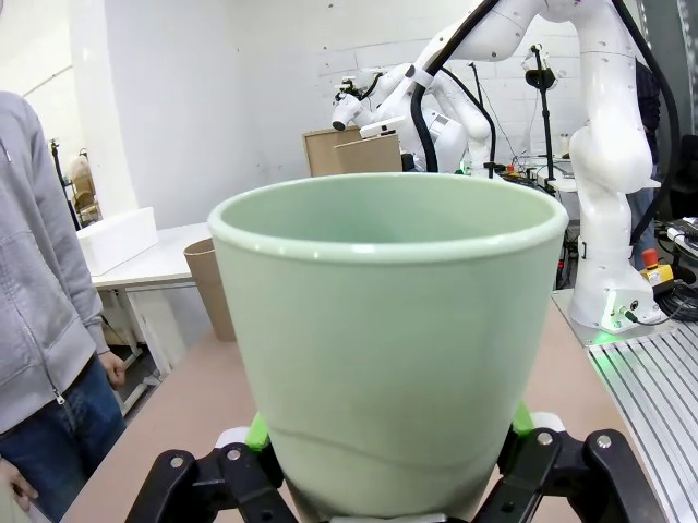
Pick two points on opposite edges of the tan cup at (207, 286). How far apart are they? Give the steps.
Physical span ≈ 16.9 cm
Endpoints: (197, 244), (221, 340)
Span in pixels = √((221 - 197)² + (340 - 244)²) = 99 px
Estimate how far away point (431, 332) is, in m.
0.063
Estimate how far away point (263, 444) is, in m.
0.104
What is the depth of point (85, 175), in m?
2.178
